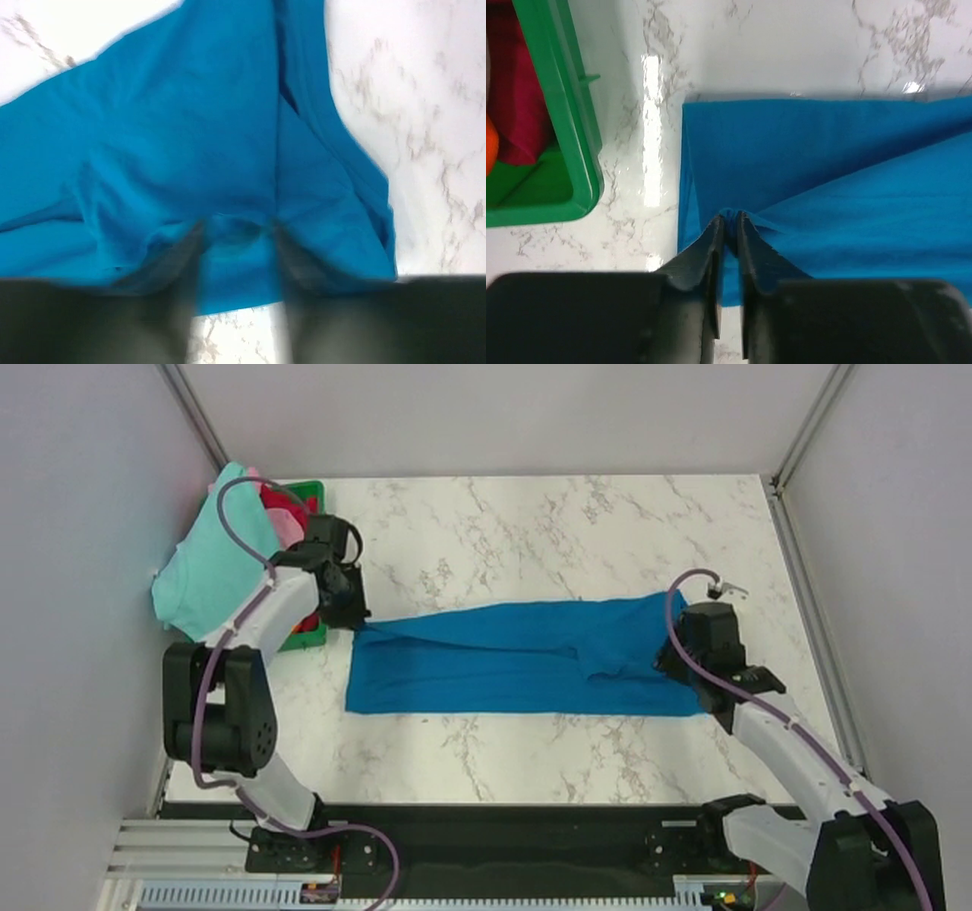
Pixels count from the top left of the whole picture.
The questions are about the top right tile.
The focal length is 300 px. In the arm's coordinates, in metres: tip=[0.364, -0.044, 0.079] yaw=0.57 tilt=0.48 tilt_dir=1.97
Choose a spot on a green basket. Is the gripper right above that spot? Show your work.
Green basket: at (569, 137)
Where the gripper would land: (729, 220)
Error right in the picture: about -0.069 m
Error up in the picture: about 0.044 m
Picture right, in the arm's axes = (cos(yaw), sin(yaw)) = (cos(0.57), sin(0.57)) = (0.842, 0.540)
Picture up, in the arm's axes = (-sin(yaw), cos(yaw)) = (-0.540, 0.842)
Move = error right * picture right + error up * picture up = -0.069 * (0.842, 0.540) + 0.044 * (-0.540, 0.842) = (-0.082, 0.000) m
Goal = tip + move = (0.364, -0.044) + (-0.082, 0.000) = (0.282, -0.044) m
Length of the move = sqrt((-0.082)^2 + 0.000^2) = 0.082 m
Lined up (within 0.02 m)? 0.082 >= 0.02, so no
